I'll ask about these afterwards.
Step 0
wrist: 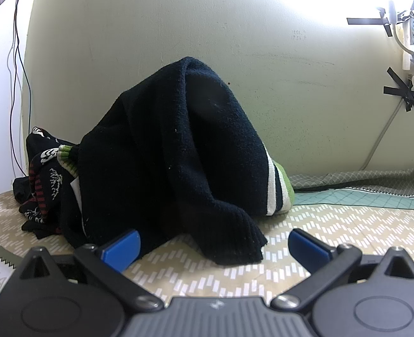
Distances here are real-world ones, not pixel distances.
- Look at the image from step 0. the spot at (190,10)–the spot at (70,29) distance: 298 mm
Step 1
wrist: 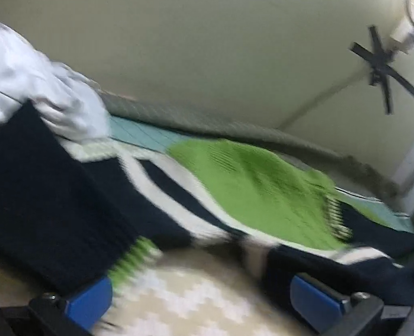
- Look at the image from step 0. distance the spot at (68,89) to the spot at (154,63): 218 mm
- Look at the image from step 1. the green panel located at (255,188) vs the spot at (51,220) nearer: The spot at (51,220)
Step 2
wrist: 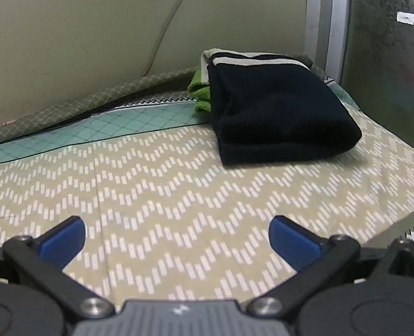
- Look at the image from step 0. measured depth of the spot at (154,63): 417 mm
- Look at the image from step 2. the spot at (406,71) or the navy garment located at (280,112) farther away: The spot at (406,71)
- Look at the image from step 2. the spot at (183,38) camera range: 499 mm
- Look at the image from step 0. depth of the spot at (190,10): 388 mm
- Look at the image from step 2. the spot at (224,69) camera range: 411 mm
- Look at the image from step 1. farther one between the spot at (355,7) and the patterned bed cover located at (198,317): The spot at (355,7)
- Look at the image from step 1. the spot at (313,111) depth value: 506 mm
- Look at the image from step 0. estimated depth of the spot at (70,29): 429 mm
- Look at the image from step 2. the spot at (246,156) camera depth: 336 mm
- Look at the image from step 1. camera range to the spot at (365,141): 573 mm
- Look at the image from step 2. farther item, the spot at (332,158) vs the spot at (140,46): The spot at (140,46)
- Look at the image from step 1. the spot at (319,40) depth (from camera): 435 mm
